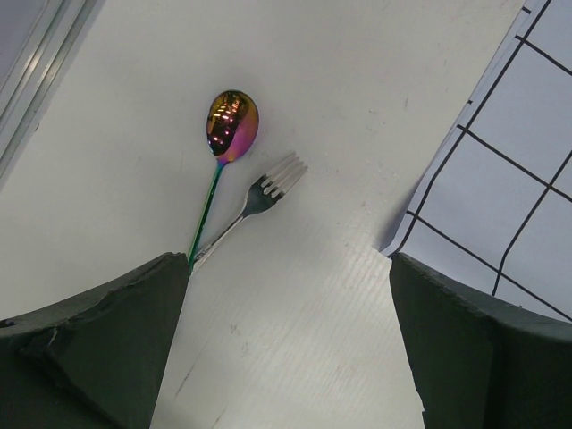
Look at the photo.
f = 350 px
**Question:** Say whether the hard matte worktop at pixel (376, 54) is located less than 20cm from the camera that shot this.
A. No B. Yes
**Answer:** A. No

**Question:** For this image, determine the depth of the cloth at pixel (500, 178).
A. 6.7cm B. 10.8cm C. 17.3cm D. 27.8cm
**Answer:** D. 27.8cm

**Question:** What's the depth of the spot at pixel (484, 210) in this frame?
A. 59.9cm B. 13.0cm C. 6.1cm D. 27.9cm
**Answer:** D. 27.9cm

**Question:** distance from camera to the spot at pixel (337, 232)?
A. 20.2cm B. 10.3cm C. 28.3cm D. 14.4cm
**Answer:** C. 28.3cm

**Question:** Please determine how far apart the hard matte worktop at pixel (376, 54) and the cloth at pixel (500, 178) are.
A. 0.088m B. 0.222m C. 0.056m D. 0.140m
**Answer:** D. 0.140m

